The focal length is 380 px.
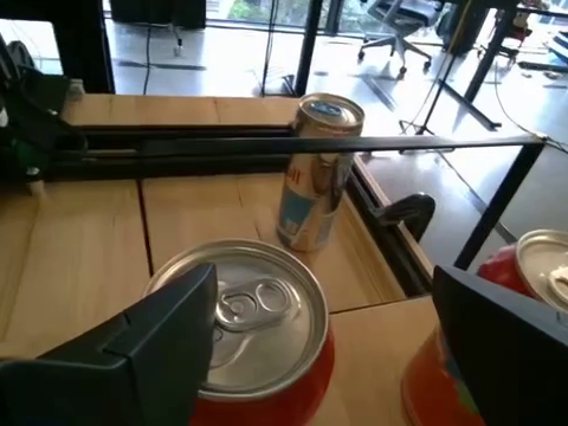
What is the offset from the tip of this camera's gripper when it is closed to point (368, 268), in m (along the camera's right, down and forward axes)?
(0.066, 0.033, 0.252)

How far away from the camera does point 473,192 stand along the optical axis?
2059 millimetres

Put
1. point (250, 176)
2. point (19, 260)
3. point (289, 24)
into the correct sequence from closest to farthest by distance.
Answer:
point (19, 260) → point (250, 176) → point (289, 24)

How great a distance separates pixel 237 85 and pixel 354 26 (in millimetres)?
1542

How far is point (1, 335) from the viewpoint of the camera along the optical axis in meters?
0.267

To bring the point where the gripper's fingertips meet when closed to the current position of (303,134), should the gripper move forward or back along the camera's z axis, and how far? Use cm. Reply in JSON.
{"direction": "forward", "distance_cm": 18.0}

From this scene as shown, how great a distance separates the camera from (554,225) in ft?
6.328

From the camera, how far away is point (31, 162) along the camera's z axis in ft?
1.184

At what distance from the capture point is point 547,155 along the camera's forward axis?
251.0cm

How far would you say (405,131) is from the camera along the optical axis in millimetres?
2484

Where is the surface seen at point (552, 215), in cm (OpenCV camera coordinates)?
(143.1, 1.5, 199.0)

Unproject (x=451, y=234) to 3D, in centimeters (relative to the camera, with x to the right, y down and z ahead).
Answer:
(77.6, 10.1, 175.4)

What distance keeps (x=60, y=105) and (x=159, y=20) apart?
3027mm

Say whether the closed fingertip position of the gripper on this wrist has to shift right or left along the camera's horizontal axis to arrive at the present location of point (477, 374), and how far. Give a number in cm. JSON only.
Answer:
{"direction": "right", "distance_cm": 2.9}

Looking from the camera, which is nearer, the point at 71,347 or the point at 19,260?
the point at 71,347

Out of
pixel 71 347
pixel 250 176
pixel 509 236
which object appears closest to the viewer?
pixel 71 347

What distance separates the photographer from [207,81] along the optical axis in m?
2.549

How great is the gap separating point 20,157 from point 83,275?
13.9 cm

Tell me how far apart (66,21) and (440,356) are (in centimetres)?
77.4

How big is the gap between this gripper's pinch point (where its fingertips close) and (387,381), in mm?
156

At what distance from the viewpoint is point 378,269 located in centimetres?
36.1

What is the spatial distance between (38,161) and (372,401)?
1.154 ft

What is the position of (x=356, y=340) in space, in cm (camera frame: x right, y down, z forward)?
(4.8, 8.3, 24.9)

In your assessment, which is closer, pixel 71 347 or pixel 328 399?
pixel 71 347

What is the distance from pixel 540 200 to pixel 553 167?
482mm

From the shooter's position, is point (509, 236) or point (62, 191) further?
point (509, 236)

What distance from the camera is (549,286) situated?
13.7 cm
